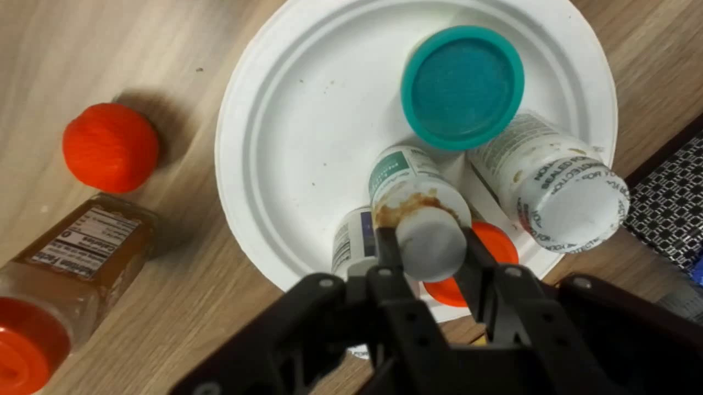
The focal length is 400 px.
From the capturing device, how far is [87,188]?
0.245 meters

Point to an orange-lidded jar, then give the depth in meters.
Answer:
(497,242), 0.203 meters

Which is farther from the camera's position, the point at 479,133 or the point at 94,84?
the point at 94,84

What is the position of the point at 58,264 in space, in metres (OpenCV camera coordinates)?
(-0.139, 0.030, 0.190)

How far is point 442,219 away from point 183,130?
0.160 m

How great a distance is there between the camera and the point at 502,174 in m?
0.184

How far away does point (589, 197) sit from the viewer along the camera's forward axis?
158 mm

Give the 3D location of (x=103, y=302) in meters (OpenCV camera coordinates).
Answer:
(-0.122, 0.050, 0.197)

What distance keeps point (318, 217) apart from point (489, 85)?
0.132m

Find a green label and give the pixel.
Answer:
[390,166]

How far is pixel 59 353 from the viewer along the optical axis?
0.170 m

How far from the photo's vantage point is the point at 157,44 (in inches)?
8.23

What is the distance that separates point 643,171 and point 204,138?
25.9 centimetres

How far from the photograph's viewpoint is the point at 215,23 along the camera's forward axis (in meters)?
0.205

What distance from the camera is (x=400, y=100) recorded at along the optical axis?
0.734 feet

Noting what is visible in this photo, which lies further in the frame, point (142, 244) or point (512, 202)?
point (142, 244)

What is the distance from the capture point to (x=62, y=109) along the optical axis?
224mm

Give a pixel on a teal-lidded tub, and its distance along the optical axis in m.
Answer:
(462,88), 0.169 m

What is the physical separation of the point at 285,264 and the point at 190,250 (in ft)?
0.219

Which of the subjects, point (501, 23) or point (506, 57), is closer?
point (506, 57)
